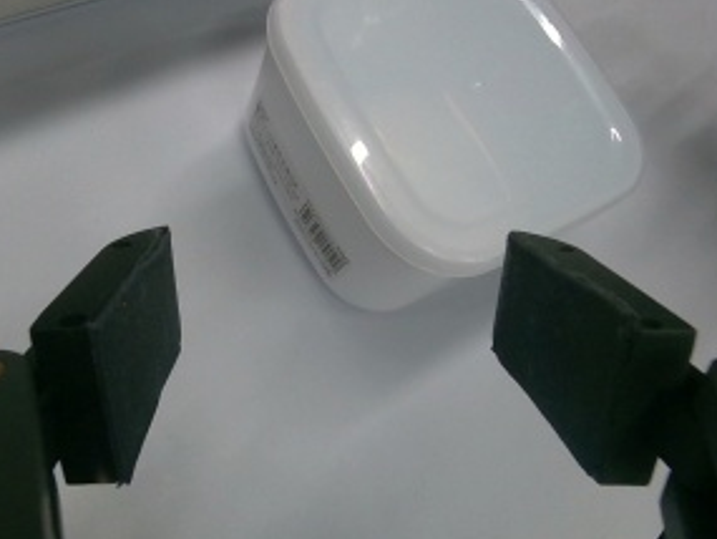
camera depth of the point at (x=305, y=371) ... 19.5 cm
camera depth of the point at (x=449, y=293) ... 23.5 cm
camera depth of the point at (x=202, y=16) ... 23.4 cm
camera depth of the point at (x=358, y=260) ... 17.7 cm
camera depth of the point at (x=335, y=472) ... 18.7 cm
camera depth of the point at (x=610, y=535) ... 22.6 cm
